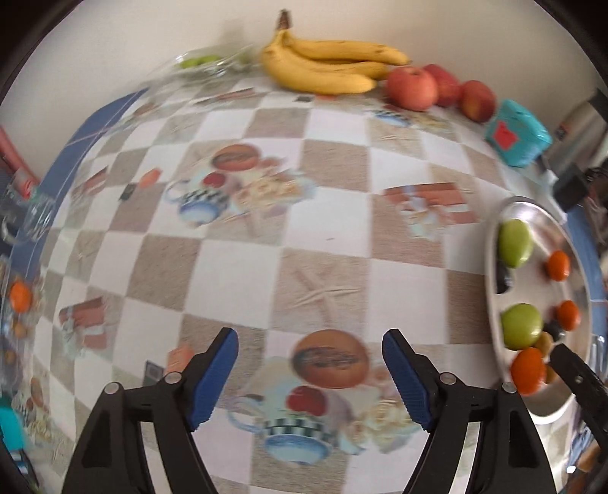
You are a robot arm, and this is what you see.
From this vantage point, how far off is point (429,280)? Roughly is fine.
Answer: 16 centimeters
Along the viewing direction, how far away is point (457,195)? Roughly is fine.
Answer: 19 centimeters
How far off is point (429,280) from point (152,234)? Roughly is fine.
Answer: 24 centimeters
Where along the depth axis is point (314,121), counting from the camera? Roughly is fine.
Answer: 22 centimeters
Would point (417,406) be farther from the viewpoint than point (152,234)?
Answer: no
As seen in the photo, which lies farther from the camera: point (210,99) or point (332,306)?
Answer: point (210,99)
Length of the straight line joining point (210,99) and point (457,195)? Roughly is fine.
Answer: 34 centimeters
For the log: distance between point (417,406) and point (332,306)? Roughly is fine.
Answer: 9 centimeters
